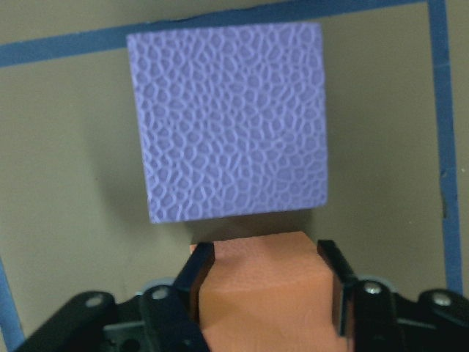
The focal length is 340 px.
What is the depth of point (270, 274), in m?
0.137
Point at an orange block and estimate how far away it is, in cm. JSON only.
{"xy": [266, 293], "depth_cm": 12.8}
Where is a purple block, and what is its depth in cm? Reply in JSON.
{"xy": [230, 98], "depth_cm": 10.6}
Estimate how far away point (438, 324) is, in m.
0.092
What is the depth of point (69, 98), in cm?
16.2
